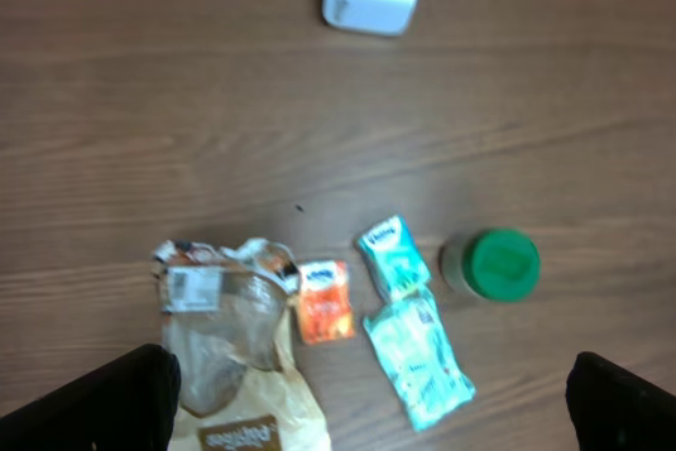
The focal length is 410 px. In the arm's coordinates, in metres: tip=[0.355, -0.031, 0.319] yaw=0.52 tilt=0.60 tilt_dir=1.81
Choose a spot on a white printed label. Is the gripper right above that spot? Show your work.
White printed label: pixel (195, 281)
Going straight down, the gripper lands at: (309, 295)
Gap right in the image ≈ -0.102 m
Gap up in the image ≈ 0.013 m
Image right, in the arm's axes = (cos(yaw), sin(yaw)) = (cos(0.52), sin(0.52)) = (0.868, 0.497)
Image up, in the arm's axes = (-sin(yaw), cos(yaw)) = (-0.497, 0.868)
Move = gap right × image right + gap up × image up = -0.102 × (0.868, 0.497) + 0.013 × (-0.497, 0.868) = (-0.095, -0.039) m
Goal = tip + move = (0.355, -0.031) + (-0.095, -0.039) = (0.260, -0.070) m
Distance to move = √((-0.095)² + (-0.039)²) = 0.103 m
Lined up (within 0.02 m)? 0.103 ≥ 0.02, so no
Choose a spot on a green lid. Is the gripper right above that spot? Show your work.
Green lid: pixel (500, 255)
Going straight down, the gripper lands at: (309, 295)
Gap right in the image ≈ 0.165 m
Gap up in the image ≈ 0.038 m
Image right, in the arm's axes = (cos(yaw), sin(yaw)) = (cos(0.52), sin(0.52)) = (0.868, 0.497)
Image up, in the arm's axes = (-sin(yaw), cos(yaw)) = (-0.497, 0.868)
Move = gap right × image right + gap up × image up = 0.165 × (0.868, 0.497) + 0.038 × (-0.497, 0.868) = (0.124, 0.115) m
Goal = tip + move = (0.355, -0.031) + (0.124, 0.115) = (0.479, 0.084) m
Distance to move = √(0.124² + 0.115²) = 0.169 m
Lined up (within 0.02 m)? 0.169 ≥ 0.02, so no
